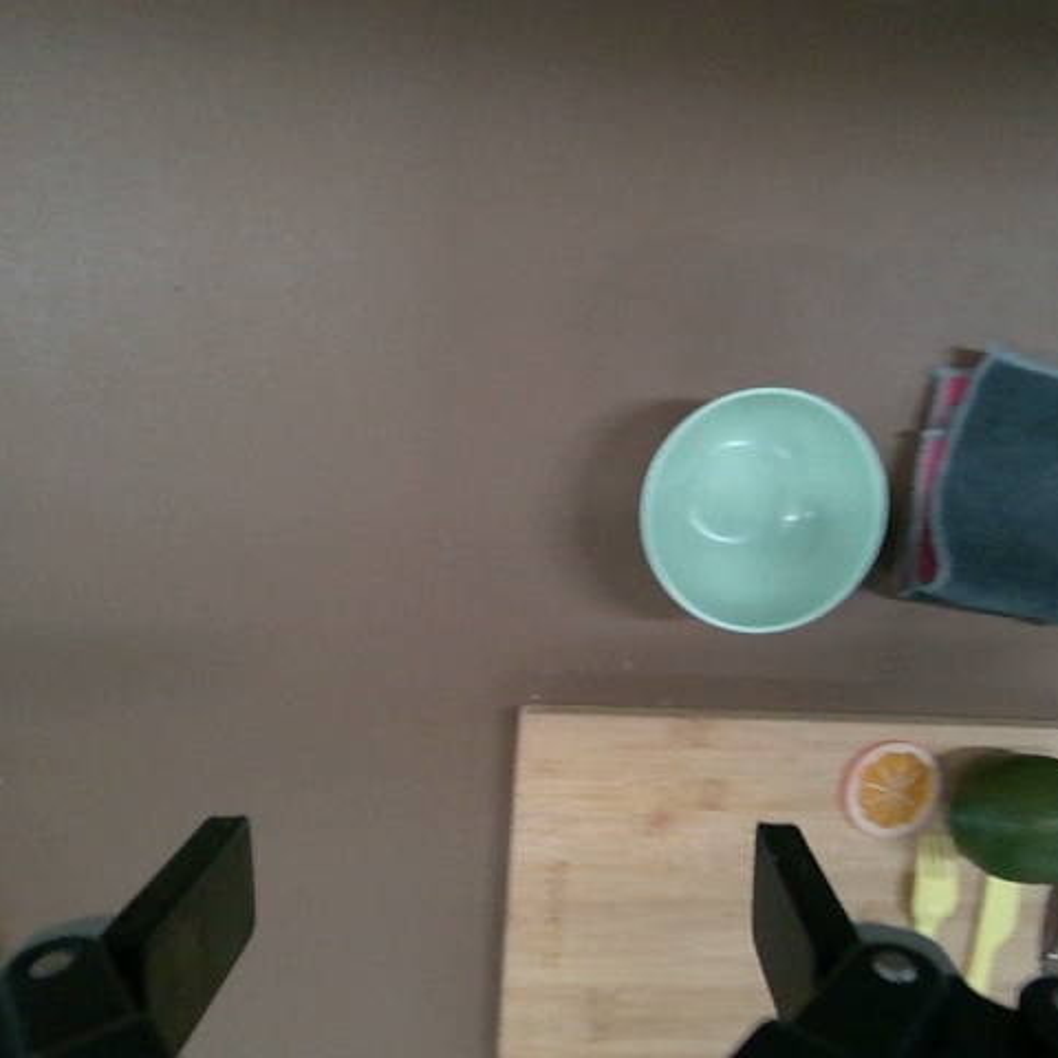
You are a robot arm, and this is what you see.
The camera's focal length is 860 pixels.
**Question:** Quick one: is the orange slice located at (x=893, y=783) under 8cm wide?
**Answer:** yep

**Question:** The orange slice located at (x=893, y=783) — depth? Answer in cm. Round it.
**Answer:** 48

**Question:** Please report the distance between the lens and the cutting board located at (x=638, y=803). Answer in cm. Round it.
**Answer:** 48

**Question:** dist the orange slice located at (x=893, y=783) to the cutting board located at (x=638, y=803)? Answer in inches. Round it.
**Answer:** 6

